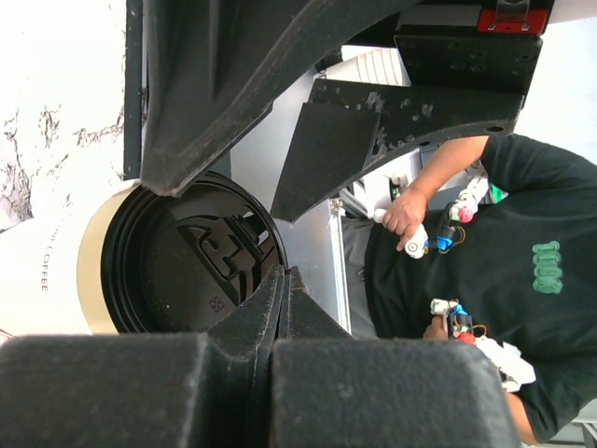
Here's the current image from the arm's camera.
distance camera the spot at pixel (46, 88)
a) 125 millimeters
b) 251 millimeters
b
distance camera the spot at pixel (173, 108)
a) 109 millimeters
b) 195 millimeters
a
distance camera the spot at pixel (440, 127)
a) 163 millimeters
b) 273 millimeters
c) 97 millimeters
a
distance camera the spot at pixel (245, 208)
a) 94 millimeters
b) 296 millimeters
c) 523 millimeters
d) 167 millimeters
d
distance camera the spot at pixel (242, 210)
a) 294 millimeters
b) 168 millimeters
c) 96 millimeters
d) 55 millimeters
b
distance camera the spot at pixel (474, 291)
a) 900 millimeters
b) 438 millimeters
a
